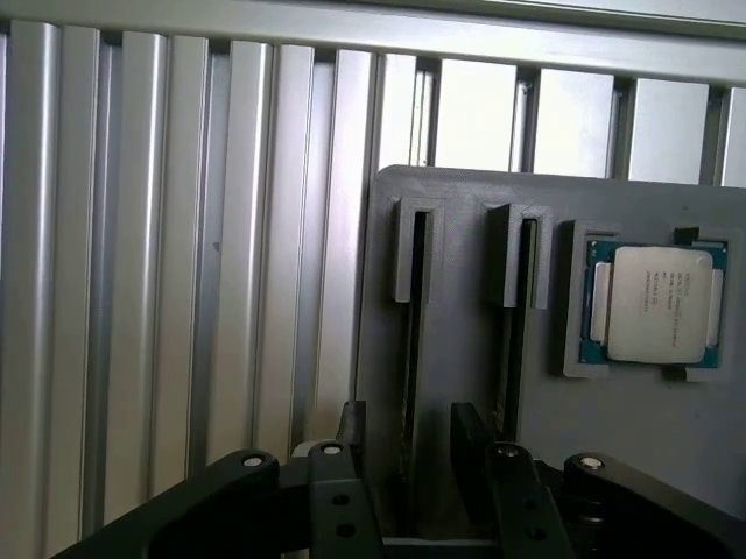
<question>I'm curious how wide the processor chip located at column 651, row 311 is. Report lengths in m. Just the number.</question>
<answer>0.051</answer>
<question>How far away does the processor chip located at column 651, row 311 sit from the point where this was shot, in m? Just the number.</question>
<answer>0.165</answer>
